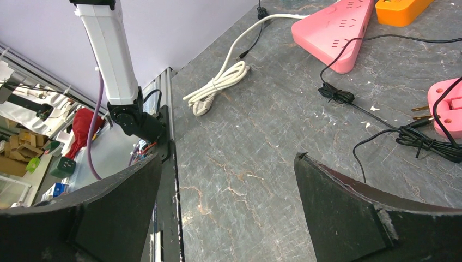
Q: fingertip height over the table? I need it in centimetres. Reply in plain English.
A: To bring its tips level with the table, the hand must descend 19 cm.
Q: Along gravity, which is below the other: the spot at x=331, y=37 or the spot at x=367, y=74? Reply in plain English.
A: The one that's lower is the spot at x=367, y=74.
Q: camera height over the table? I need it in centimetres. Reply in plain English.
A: The camera is 29 cm above the table.
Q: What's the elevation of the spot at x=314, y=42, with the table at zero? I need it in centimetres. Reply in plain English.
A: Relative to the table, the height of the spot at x=314, y=42 is 4 cm.
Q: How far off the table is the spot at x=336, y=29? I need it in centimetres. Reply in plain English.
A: The spot at x=336, y=29 is 4 cm above the table.
